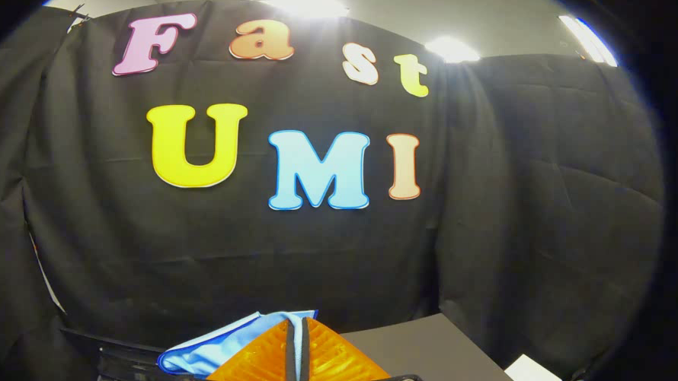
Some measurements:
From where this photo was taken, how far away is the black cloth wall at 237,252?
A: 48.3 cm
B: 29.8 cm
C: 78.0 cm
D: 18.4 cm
C: 78.0 cm

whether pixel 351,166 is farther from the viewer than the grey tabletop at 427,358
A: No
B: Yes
B: Yes

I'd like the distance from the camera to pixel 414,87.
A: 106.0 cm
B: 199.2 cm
A: 106.0 cm

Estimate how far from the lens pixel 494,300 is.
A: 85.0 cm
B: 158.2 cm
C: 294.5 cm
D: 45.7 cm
A: 85.0 cm

